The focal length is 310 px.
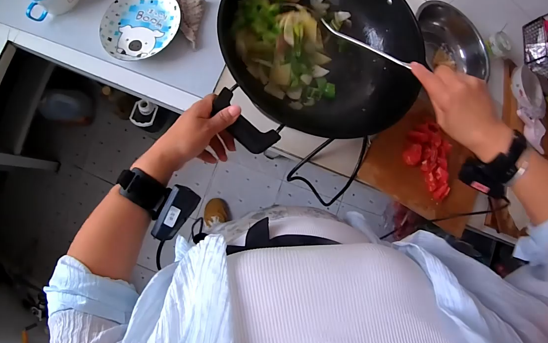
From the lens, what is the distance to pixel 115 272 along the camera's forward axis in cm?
29.5

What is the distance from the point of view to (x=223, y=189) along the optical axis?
51.56 inches

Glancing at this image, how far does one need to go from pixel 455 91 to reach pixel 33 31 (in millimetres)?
886

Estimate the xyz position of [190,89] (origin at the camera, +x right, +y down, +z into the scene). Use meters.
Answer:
(-0.172, -0.166, 0.589)

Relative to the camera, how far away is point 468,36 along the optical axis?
64.5 cm

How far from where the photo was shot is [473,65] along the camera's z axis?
2.200ft

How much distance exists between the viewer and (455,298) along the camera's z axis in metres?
0.203

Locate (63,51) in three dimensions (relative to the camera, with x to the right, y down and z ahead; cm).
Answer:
(-49.5, -26.8, 54.2)

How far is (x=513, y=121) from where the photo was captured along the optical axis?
700mm

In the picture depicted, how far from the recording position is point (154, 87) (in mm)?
572

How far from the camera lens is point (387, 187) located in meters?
0.637

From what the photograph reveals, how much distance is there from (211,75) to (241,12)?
0.184 m

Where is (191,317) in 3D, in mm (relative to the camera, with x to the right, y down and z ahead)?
(-62, 110, 205)

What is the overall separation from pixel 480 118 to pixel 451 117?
39 mm

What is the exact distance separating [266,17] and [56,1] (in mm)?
501

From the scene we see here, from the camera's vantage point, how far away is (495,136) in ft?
0.910
